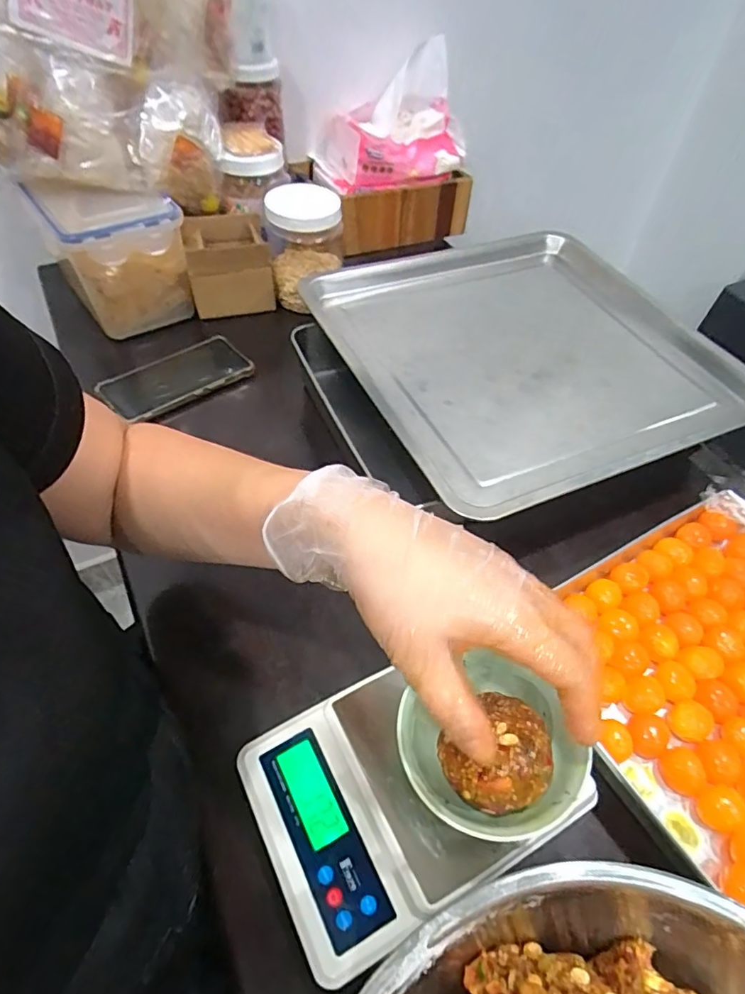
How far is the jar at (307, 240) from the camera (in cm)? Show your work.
Edge pixels: (300, 181), (306, 313)
Actual span ≈ 17.4 cm
Span in the image = √((306 − 300)² + (313 − 181)²) = 132 px
Focal length ≈ 520 px
Depth = focal length × actual span ÷ span in the image = 520 × 17.4 ÷ 132 = 68.5 cm
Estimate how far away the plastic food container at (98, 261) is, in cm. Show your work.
Edge pixels: (28, 207), (180, 208)
Actual span ≈ 18.3 cm
Span in the image = √((180 − 28)² + (208 − 207)²) = 152 px
Depth = focal length × actual span ÷ span in the image = 520 × 18.3 ÷ 152 = 62.6 cm
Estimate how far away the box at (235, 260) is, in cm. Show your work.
Edge pixels: (217, 214), (231, 317)
Actual span ≈ 13.3 cm
Span in the image = √((231 − 217)² + (317 − 214)²) = 104 px
Depth = focal length × actual span ÷ span in the image = 520 × 13.3 ÷ 104 = 66.5 cm
